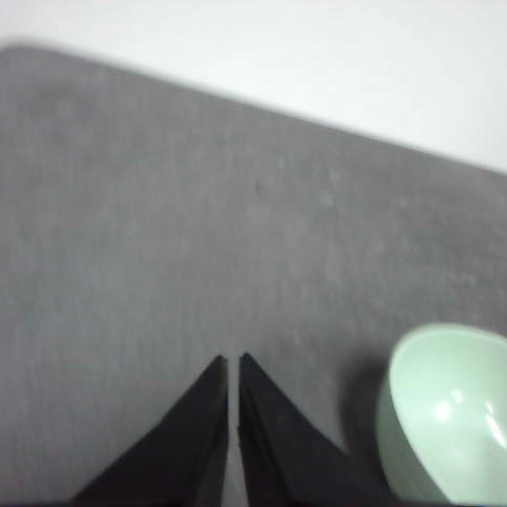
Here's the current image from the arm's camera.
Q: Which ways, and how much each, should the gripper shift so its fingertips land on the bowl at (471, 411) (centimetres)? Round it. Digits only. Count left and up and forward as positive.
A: [-14, -11, 12]
